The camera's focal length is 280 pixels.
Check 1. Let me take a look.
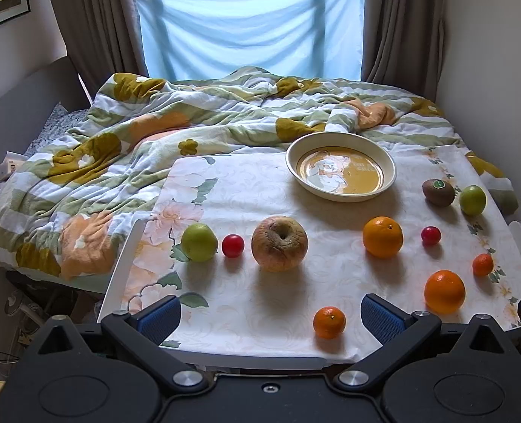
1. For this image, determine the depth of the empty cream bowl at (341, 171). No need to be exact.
0.49 m
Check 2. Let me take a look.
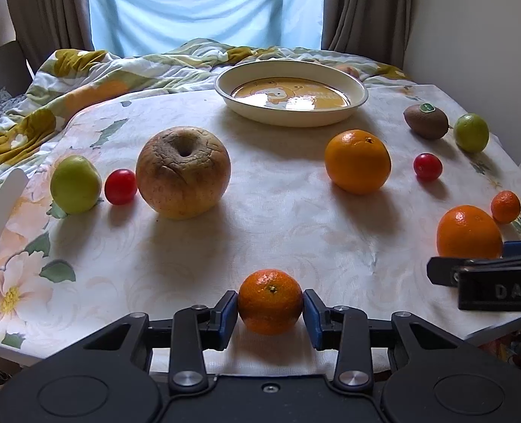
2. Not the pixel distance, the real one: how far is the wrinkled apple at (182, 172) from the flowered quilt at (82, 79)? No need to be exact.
1.00 m
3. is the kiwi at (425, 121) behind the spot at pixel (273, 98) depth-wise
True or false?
false
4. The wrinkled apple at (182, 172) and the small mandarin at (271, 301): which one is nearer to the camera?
the small mandarin
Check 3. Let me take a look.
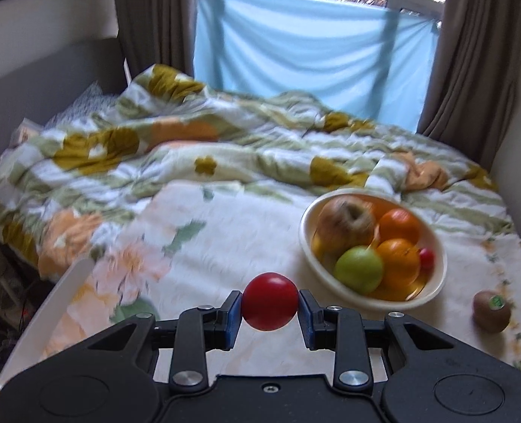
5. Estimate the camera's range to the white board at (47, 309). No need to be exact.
0.22 m
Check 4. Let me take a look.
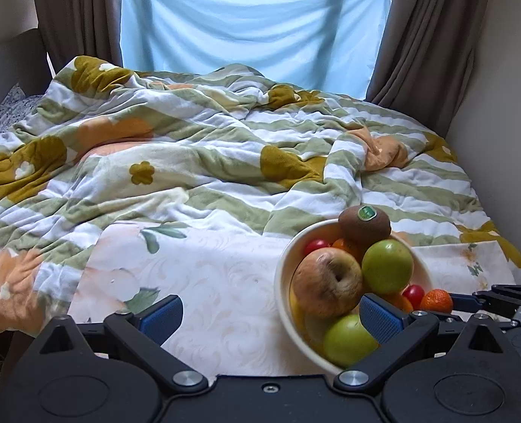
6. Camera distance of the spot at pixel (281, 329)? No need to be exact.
0.27 m
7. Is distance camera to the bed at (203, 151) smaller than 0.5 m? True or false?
false
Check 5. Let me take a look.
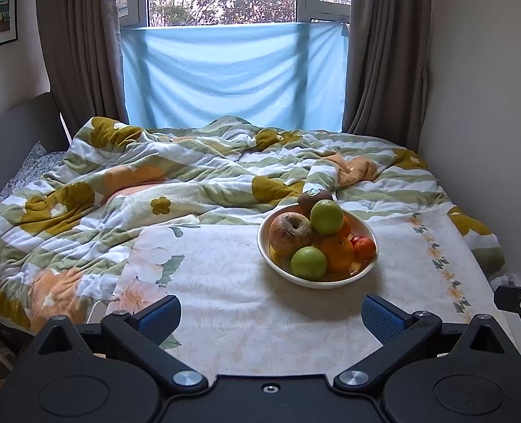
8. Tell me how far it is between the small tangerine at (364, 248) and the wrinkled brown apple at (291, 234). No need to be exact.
0.12 m
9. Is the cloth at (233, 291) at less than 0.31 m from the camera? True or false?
false
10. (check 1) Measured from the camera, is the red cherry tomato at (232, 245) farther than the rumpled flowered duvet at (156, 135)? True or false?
false
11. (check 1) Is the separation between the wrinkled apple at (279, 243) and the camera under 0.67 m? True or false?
true
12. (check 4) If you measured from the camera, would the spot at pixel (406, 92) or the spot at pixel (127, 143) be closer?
the spot at pixel (127, 143)
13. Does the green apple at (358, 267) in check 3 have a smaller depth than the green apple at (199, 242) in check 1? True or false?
true
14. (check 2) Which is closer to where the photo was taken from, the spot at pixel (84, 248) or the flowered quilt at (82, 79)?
the spot at pixel (84, 248)
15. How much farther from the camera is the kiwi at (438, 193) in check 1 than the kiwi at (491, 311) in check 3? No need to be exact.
0.17 m
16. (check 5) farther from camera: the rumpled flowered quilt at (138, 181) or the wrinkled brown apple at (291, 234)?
the rumpled flowered quilt
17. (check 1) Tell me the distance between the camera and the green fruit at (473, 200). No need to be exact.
0.38 m
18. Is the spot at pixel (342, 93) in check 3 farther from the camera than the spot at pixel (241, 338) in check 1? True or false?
true
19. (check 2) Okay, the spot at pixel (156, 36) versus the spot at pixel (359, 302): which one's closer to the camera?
the spot at pixel (359, 302)
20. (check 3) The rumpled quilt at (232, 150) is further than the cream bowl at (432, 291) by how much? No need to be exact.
0.54 m
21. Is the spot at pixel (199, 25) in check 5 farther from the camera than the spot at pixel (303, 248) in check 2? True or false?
true
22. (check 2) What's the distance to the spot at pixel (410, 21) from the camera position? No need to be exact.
1.02 m
